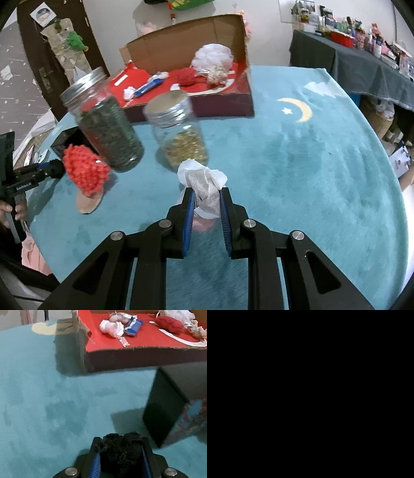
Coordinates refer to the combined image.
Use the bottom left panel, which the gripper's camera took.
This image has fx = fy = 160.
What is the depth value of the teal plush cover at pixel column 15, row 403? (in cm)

Approximately 17.3 cm

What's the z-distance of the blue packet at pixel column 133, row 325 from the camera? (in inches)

Approximately 11.6 in

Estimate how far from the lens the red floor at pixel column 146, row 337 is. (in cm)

Approximately 29.1 cm

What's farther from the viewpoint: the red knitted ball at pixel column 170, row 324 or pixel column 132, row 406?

The red knitted ball at pixel column 170, row 324

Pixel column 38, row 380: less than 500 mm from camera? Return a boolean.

True

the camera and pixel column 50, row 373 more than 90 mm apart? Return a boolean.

True

